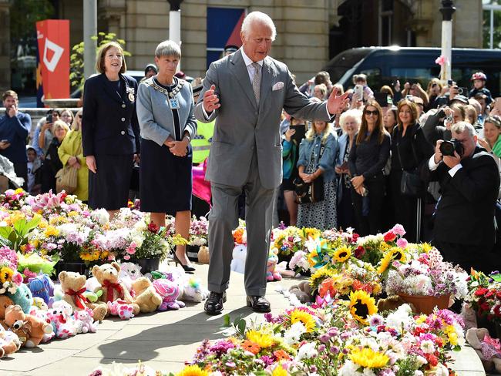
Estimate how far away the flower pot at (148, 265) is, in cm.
1343.9
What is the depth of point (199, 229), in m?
16.64
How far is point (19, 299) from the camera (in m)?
10.83
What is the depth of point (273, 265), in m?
14.71
